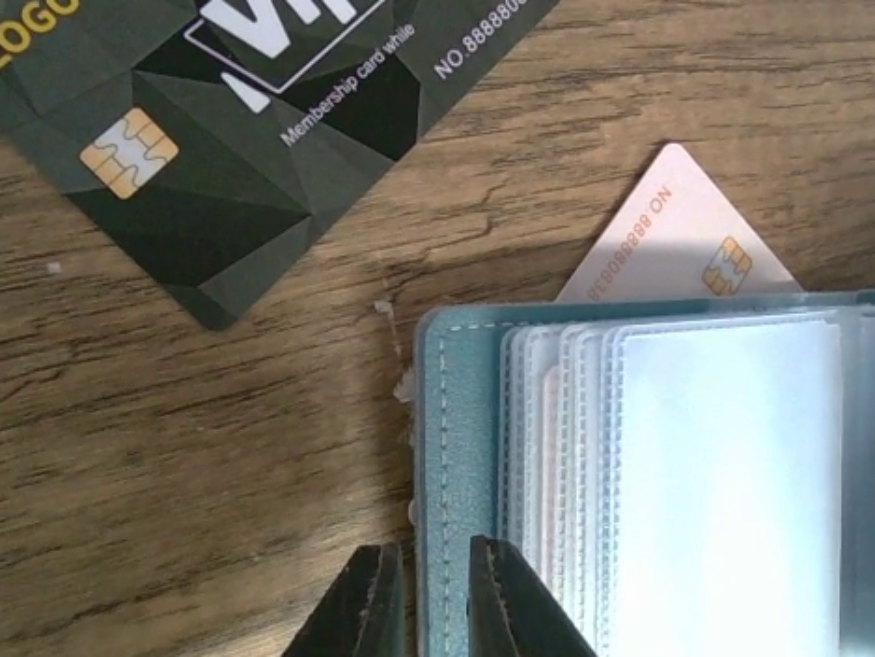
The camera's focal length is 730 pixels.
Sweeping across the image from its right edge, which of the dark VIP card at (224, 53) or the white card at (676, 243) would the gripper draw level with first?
the white card
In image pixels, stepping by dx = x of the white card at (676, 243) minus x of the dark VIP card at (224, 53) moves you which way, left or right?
right
